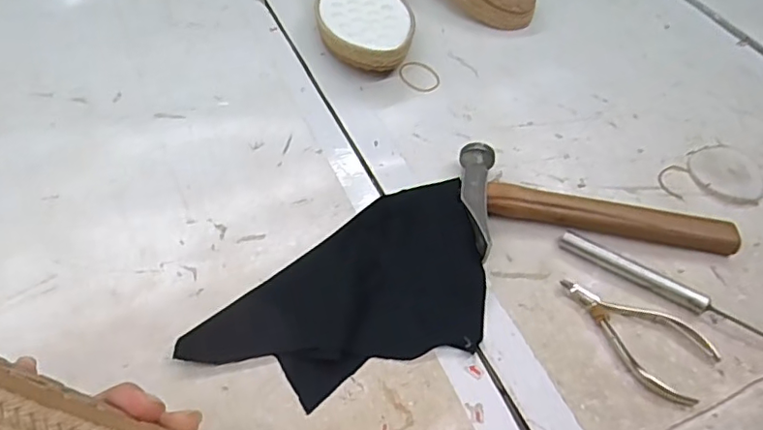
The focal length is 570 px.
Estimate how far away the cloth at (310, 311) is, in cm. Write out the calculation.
Opposite edges: (172, 356), (474, 238)
True span ≈ 20.6 cm
Span in the image = √((474 - 172)² + (356 - 238)²) = 324 px
Distance = focal length · true span / span in the image = 570 · 20.6 / 324 = 36.2 cm
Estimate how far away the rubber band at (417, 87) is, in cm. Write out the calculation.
Opposite edges: (400, 65), (437, 88)
True span ≈ 4.0 cm
Span in the image = √((437 - 400)² + (88 - 65)²) = 44 px
Distance = focal length · true span / span in the image = 570 · 4.0 / 44 = 51.8 cm
